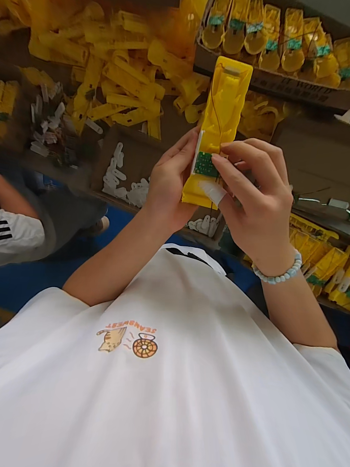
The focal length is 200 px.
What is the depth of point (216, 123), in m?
0.23
